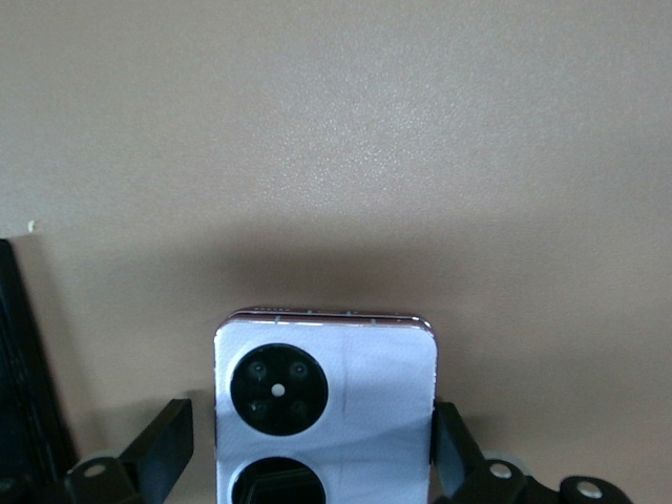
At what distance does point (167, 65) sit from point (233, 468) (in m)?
0.138

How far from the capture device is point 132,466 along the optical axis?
113 millimetres

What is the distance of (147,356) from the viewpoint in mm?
148

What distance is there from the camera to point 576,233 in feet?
0.459

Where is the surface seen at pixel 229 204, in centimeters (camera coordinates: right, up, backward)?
(-3.8, 1.8, -14.1)

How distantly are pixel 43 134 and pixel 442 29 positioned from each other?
0.140 metres

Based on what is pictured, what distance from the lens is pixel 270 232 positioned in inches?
5.60

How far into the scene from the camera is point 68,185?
0.141 meters

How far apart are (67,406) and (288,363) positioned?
0.090 m

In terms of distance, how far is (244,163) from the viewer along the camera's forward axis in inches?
5.49

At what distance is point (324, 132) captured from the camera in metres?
0.138

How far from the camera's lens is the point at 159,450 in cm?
12.3

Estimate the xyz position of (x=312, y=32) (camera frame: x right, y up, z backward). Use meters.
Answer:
(-0.009, 0.074, -0.134)

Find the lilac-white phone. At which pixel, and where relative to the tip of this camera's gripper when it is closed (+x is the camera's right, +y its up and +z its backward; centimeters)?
(323, 405), offset (0.5, 1.3, 3.0)

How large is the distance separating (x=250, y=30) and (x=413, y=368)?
123 millimetres
